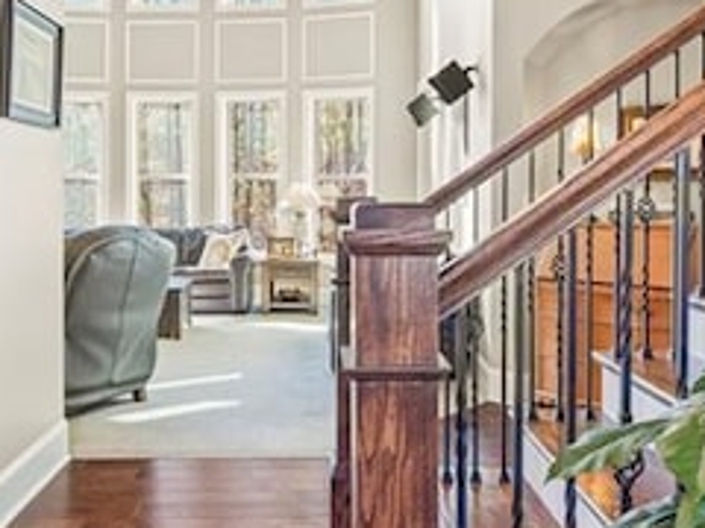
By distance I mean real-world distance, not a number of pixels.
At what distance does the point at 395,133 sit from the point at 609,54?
427cm

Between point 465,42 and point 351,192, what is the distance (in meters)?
3.81

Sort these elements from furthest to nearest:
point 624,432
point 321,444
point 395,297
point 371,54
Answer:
1. point 371,54
2. point 321,444
3. point 395,297
4. point 624,432

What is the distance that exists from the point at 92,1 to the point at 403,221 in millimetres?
9931

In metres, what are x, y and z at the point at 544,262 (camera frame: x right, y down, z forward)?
(1.00, -0.02, 5.06)

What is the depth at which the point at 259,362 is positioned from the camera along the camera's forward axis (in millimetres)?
6712

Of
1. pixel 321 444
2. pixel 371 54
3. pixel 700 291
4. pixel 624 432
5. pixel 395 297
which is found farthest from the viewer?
pixel 371 54

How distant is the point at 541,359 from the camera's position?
523 cm

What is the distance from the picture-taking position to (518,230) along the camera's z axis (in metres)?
1.37

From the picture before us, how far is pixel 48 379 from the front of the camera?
392 cm

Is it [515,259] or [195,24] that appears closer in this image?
[515,259]

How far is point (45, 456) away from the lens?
3843 millimetres

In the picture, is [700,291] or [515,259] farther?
[700,291]

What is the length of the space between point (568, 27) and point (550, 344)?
6.01ft

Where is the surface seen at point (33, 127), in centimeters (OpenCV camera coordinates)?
(-126, -54, 368)

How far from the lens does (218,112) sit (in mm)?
10332

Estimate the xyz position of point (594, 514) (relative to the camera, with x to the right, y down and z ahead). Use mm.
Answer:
(502, 515, 2059)

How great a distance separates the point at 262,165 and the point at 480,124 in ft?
15.9

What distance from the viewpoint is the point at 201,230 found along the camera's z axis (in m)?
10.1

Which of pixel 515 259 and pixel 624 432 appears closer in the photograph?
pixel 624 432

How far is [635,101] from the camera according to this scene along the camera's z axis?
5685 millimetres

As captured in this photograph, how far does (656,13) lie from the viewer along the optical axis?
18.0 ft

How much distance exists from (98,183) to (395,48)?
3574 mm
